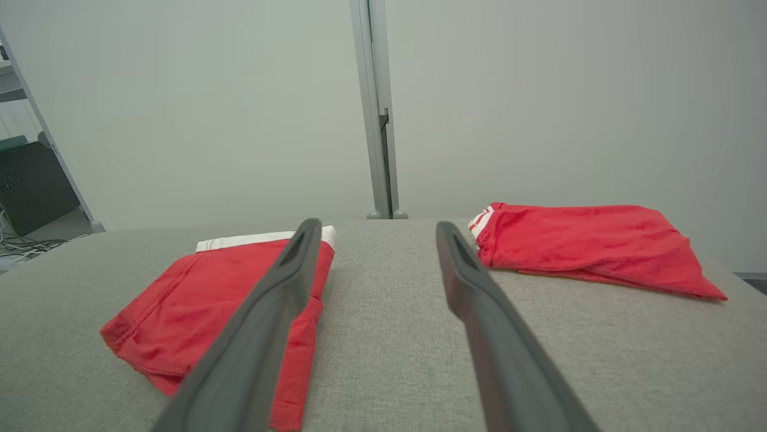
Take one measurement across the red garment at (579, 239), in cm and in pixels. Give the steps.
True size ≈ 22.7 cm
Edge pixels: (469, 224), (695, 255)
Apparent size = √((695 − 469)² + (255 − 224)²) = 228 px
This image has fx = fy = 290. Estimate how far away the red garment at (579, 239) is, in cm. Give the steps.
Distance from the camera = focal length × true size / apparent size = 290 × 22.7 / 228 = 28.9 cm
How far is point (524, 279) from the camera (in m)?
0.304
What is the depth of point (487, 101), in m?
0.632
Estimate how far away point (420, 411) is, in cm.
19.6
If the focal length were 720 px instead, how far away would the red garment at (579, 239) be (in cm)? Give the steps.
Distance from the camera = focal length × true size / apparent size = 720 × 22.7 / 228 = 71.7 cm
